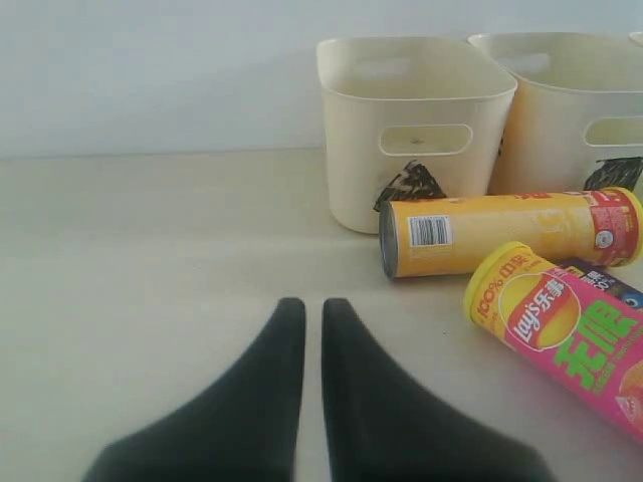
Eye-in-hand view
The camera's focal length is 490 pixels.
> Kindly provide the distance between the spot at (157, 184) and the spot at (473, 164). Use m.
0.375
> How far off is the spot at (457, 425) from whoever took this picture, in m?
0.063
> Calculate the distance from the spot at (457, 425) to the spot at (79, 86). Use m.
0.682
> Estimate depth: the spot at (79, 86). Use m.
0.632
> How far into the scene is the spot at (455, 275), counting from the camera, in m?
0.447
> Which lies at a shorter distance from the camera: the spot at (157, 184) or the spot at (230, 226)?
spot at (230, 226)
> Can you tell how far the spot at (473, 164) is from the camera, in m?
0.459
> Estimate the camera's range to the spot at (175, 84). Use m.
0.639
